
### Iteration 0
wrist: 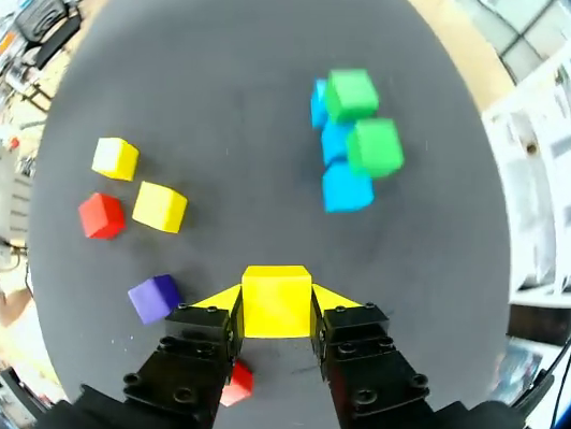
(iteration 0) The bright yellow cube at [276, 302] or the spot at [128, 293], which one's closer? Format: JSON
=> {"value": "bright yellow cube at [276, 302]"}

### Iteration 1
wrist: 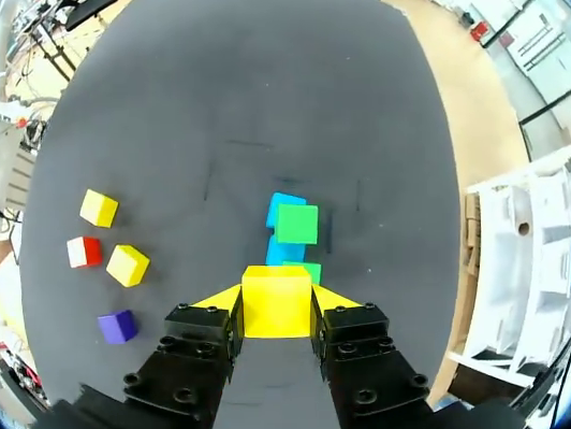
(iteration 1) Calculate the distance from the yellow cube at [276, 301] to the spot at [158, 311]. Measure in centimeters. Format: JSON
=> {"value_cm": 17}
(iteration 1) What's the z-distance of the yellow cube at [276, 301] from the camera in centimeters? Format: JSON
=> {"value_cm": 9}

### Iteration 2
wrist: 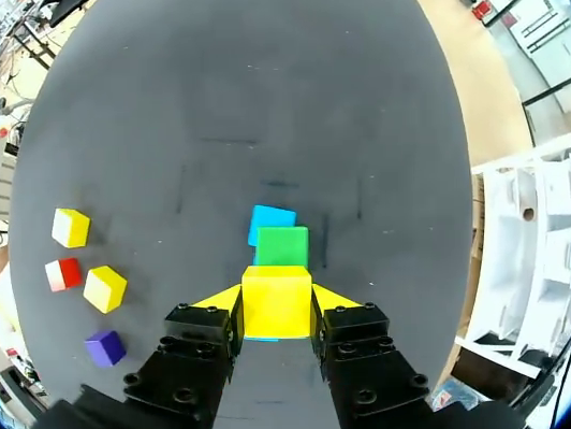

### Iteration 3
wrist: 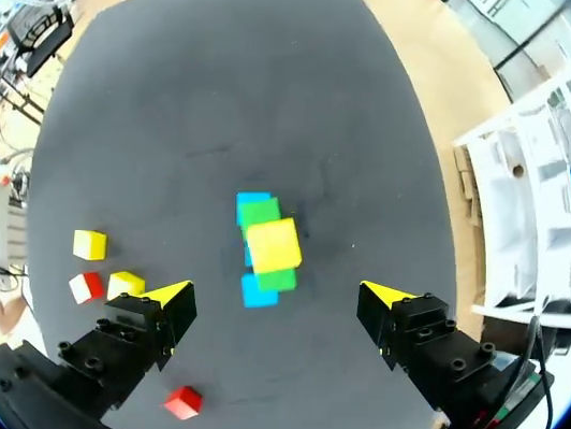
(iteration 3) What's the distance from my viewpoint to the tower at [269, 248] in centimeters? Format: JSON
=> {"value_cm": 15}
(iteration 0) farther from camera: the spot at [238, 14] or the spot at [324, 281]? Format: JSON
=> {"value": "spot at [238, 14]"}

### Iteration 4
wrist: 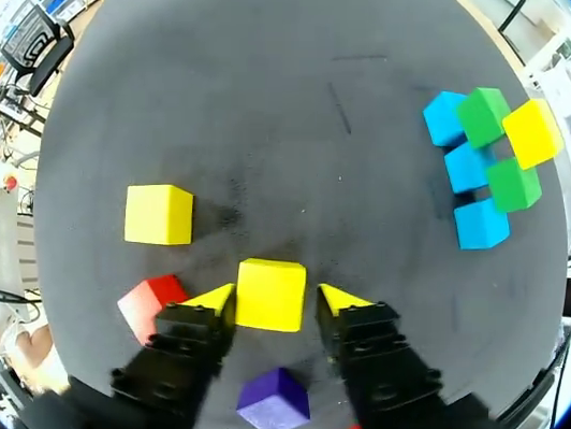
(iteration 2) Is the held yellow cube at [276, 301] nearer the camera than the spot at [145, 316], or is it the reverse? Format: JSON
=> {"value": "held yellow cube at [276, 301]"}
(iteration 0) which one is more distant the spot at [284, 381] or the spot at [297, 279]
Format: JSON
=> {"value": "spot at [284, 381]"}
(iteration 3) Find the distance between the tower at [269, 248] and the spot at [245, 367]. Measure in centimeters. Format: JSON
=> {"value_cm": 17}
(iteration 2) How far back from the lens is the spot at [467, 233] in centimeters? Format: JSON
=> {"value_cm": 22}
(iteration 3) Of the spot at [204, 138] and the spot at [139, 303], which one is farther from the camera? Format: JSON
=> {"value": "spot at [204, 138]"}
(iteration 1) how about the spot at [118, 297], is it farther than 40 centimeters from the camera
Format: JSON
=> {"value": false}
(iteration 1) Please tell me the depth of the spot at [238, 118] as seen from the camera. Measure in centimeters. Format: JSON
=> {"value_cm": 23}
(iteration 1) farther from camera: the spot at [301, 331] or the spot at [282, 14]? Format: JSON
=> {"value": "spot at [282, 14]"}
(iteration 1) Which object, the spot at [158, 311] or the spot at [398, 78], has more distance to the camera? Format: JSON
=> {"value": "spot at [398, 78]"}
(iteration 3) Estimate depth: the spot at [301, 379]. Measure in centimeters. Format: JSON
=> {"value_cm": 21}
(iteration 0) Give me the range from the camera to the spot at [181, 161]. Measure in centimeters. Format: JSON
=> {"value_cm": 18}
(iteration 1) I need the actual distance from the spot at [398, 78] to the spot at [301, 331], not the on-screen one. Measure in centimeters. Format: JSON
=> {"value_cm": 37}
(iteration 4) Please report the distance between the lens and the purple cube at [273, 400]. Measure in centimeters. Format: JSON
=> {"value_cm": 9}
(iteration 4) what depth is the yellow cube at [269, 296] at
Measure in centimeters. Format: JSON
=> {"value_cm": 9}
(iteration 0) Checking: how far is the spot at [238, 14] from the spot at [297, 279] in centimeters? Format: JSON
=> {"value_cm": 32}
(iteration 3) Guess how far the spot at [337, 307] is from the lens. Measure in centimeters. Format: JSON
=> {"value_cm": 23}
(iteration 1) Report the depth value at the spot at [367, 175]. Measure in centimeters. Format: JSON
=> {"value_cm": 24}
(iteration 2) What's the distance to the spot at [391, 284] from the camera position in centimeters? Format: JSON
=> {"value_cm": 20}
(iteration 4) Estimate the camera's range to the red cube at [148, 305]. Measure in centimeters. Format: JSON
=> {"value_cm": 9}
